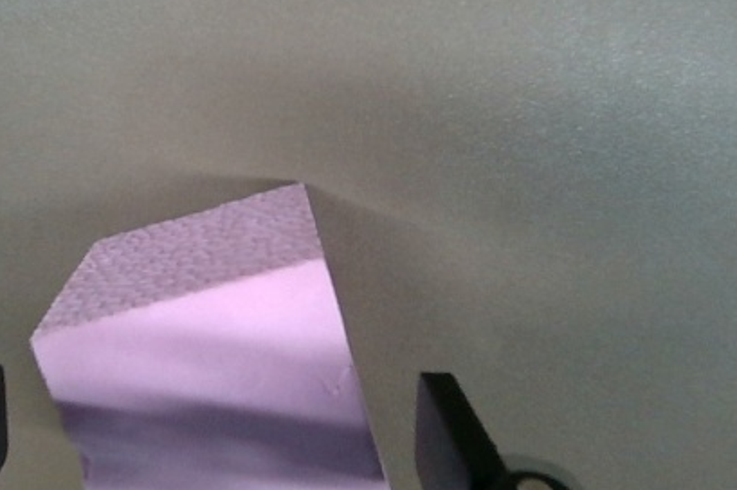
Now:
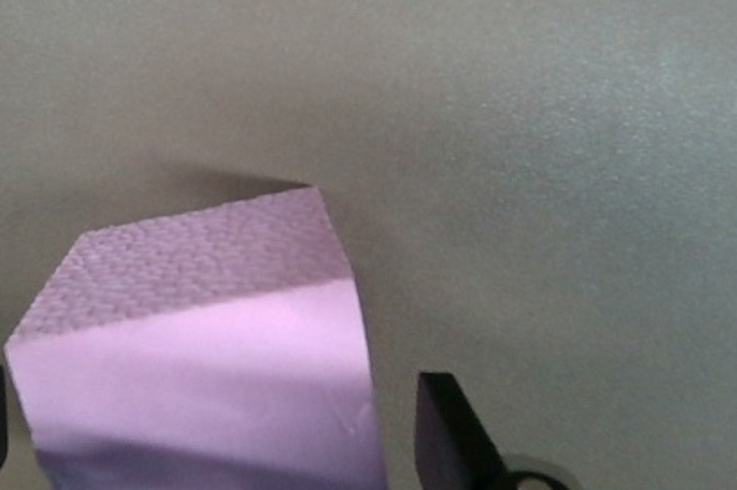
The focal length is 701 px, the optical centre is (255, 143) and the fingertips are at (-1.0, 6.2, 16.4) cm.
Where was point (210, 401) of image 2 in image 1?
[209, 375]
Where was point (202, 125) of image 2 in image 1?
[195, 135]
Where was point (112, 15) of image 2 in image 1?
[106, 44]
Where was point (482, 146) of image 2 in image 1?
[451, 134]
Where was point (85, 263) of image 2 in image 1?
[98, 266]
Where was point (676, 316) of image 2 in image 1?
[651, 277]
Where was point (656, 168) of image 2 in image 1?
[615, 141]
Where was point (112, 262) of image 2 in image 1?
[121, 263]
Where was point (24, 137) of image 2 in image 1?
[37, 159]
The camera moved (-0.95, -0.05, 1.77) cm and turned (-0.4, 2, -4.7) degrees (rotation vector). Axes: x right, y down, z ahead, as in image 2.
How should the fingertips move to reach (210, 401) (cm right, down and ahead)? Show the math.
In image 1: (209, 375)
Lens distortion: small
Corrected for the turn = (209, 375) rotated by (0.4, -2, 4.7) degrees = (166, 365)
Shift in x = 166 - 210 = -44 px
Pixels from centre = 166 - 255 = -89 px
Depth = (focal length * move right - pixels from centre * move ahead) / shift = (701 * (-0.95) - (-89) * 1.77) / (-44) = (-665.95 - (-157.53)) / (-44) = -508.42 / (-44) = 11.6 cm
Right of the camera = (x - centre x) * depth / focal length = (210 - 255) * 11.6 / 701 = -0.7 cm
Down from the camera = (y - centre y) * depth / focal length = (401 - 143) * 11.6 / 701 = 4.3 cm
From the fingertips = (right, down, depth) - fingertips = (-0.7, 4.3, 11.6) - (-1.0, 6.2, 16.4) = (0.3, -1.9, -4.8) cm
Between the fingers? no
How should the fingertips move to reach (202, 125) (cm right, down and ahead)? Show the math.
In image 1: (195, 135)
Lens distortion: small
Corrected for the turn = (195, 135) rotated by (0.4, -2, 4.7) degrees = (171, 124)
Shift in x = 171 - 202 = -31 px
Pixels from centre = 171 - 255 = -84 px
Depth = (focal length * move right - pixels from centre * move ahead) / shift = (701 * (-0.95) - (-84) * 1.77) / (-31) = (-665.95 - (-148.68)) / (-31) = -517.27 / (-31) = 16.7 cm
Right of the camera = (x - centre x) * depth / focal length = (202 - 255) * 16.7 / 701 = -1.3 cm
Down from the camera = (y - centre y) * depth / focal length = (125 - 143) * 16.7 / 701 = -0.4 cm
From the fingertips = (right, down, depth) - fingertips = (-1.3, -0.4, 16.7) - (-1.0, 6.2, 16.4) = (-0.3, -6.6, 0.3) cm
Between the fingers? no
